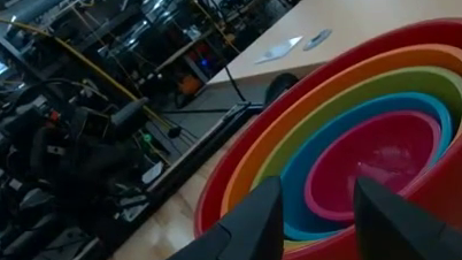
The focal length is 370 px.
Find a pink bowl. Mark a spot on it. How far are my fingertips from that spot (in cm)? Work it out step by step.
Where the fingertips would meet: pixel (318, 190), depth: about 10.9 cm
Pink bowl: pixel (386, 148), depth: about 31.5 cm
Forward = object depth - fingertip depth = 31.5 - 10.9 = 20.6 cm
Right of the fingertips: about 7.8 cm
Down from the fingertips: about 0.0 cm
Distance = sqrt(forward^2 + right^2 + down^2) = sqrt(20.6^2 + 7.8^2 + 0.0^2) = 22.0 cm
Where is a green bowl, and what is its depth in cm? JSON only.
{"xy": [434, 81], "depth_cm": 28.6}
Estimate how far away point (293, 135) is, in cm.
36.9
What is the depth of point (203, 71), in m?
5.019
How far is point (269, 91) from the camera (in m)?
0.716
